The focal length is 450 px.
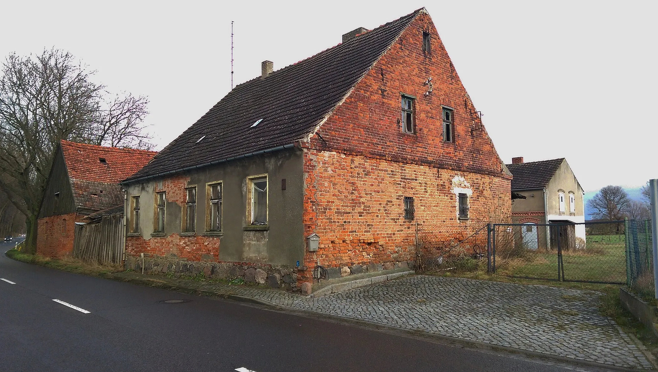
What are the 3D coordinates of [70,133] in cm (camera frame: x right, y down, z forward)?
(-1844, -373, 3227)

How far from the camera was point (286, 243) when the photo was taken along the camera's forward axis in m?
11.6

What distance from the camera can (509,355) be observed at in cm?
610

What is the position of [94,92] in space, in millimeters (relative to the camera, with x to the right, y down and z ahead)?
(-16147, -6453, 31084)

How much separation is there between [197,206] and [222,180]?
1815 mm

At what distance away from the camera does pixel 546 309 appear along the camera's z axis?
868 cm

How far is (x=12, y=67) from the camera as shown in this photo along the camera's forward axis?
28.5 meters

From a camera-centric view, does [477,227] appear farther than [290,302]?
Yes

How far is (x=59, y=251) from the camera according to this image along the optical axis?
26.6m

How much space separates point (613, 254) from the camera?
68.2 feet

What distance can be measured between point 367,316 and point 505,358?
3.04 meters

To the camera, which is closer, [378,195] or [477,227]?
[378,195]

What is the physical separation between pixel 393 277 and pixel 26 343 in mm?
8620

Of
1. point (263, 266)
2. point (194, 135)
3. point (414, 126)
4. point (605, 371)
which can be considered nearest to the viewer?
point (605, 371)

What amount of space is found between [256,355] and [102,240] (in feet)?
59.9

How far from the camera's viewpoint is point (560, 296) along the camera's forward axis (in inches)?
387

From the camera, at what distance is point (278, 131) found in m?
13.0

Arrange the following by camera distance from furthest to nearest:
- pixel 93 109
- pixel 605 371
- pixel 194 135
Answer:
pixel 93 109
pixel 194 135
pixel 605 371

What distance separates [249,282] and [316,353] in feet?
22.3

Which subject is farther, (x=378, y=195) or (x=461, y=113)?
(x=461, y=113)

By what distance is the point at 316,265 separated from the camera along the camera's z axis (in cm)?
1116

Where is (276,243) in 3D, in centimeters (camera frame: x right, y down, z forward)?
(-139, 152, 1192)

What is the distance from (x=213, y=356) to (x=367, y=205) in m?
7.35
